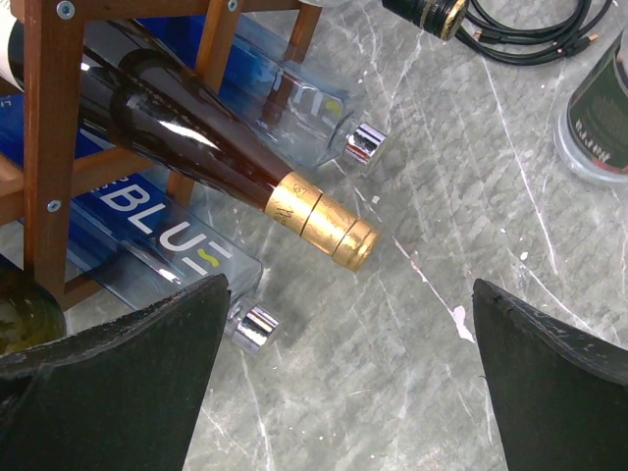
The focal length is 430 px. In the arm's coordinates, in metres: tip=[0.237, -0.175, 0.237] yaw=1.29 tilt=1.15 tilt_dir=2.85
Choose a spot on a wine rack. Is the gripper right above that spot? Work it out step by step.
Wine rack: pixel (33, 190)
Where the gripper would land: (355, 326)
Offset right in the picture ≈ -0.163 m
Offset up in the picture ≈ 0.055 m
Picture right, in the arm's axes = (cos(yaw), sin(yaw)) = (cos(1.29), sin(1.29)) = (0.277, 0.961)
Picture up, in the arm's axes = (-sin(yaw), cos(yaw)) = (-0.961, 0.277)
Move = offset right × picture right + offset up × picture up = -0.163 × (0.277, 0.961) + 0.055 × (-0.961, 0.277) = (-0.098, -0.141) m
New position = tip + move = (0.237, -0.175) + (-0.098, -0.141) = (0.139, -0.316) m
Distance to move = √((-0.098)² + (-0.141)²) = 0.172 m
Lined up (within 0.02 m)? 0.172 ≥ 0.02, so no
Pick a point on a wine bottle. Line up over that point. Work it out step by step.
Wine bottle: pixel (149, 108)
Where the gripper would land: (355, 326)
Offset right in the picture ≈ -0.114 m
Offset up in the picture ≈ 0.108 m
Picture right, in the arm's axes = (cos(yaw), sin(yaw)) = (cos(1.29), sin(1.29)) = (0.277, 0.961)
Picture up, in the arm's axes = (-sin(yaw), cos(yaw)) = (-0.961, 0.277)
Move = offset right × picture right + offset up × picture up = -0.114 × (0.277, 0.961) + 0.108 × (-0.961, 0.277) = (-0.135, -0.080) m
New position = tip + move = (0.237, -0.175) + (-0.135, -0.080) = (0.102, -0.255) m
Distance to move = √((-0.135)² + (-0.080)²) = 0.157 m
Lined up before the move (within 0.02 m)? 0.157 ≥ 0.02, so no
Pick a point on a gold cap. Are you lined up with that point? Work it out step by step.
Gold cap: pixel (302, 208)
Where the gripper would land: (355, 326)
Offset right in the picture ≈ -0.028 m
Offset up in the picture ≈ 0.054 m
Picture right, in the arm's axes = (cos(yaw), sin(yaw)) = (cos(1.29), sin(1.29)) = (0.277, 0.961)
Picture up, in the arm's axes = (-sin(yaw), cos(yaw)) = (-0.961, 0.277)
Move = offset right × picture right + offset up × picture up = -0.028 × (0.277, 0.961) + 0.054 × (-0.961, 0.277) = (-0.060, -0.012) m
New position = tip + move = (0.237, -0.175) + (-0.060, -0.012) = (0.177, -0.187) m
Distance to move = √((-0.060)² + (-0.012)²) = 0.061 m
Lined up (within 0.02 m)? 0.061 ≥ 0.02, so no
